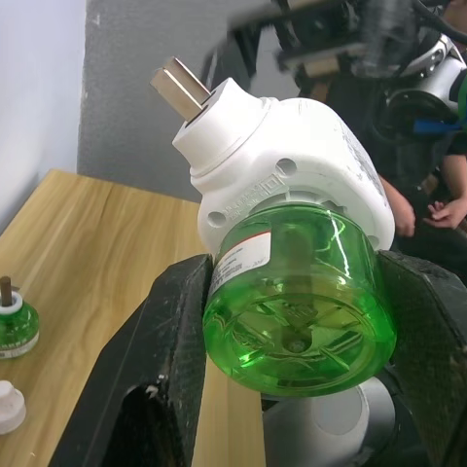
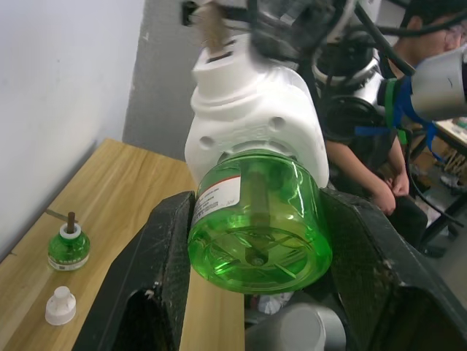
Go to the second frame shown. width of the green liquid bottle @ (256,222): 3.9 cm
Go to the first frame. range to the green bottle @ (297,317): 8.0 cm
